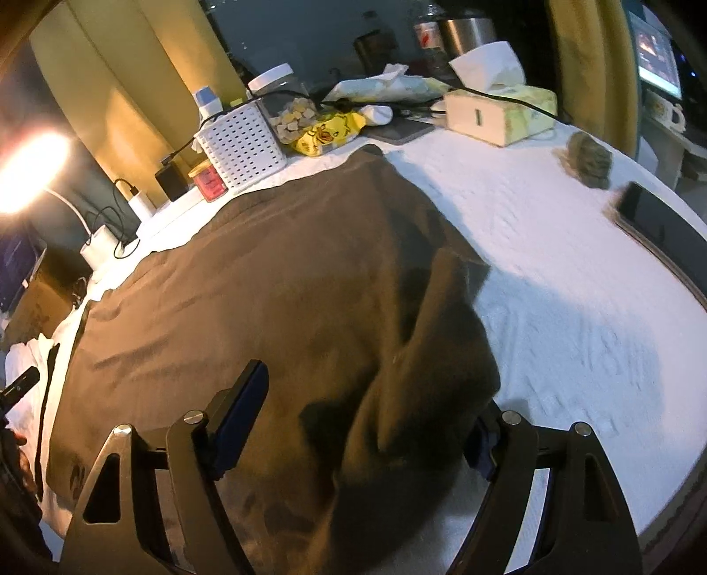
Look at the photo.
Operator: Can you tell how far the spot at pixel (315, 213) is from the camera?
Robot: approx. 22.0 cm
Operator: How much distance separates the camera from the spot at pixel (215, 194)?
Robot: approx. 38.0 cm
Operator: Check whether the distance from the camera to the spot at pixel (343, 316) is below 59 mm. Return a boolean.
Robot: false
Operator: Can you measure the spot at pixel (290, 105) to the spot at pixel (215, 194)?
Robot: approx. 18.4 cm
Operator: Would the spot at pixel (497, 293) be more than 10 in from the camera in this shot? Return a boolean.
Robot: false
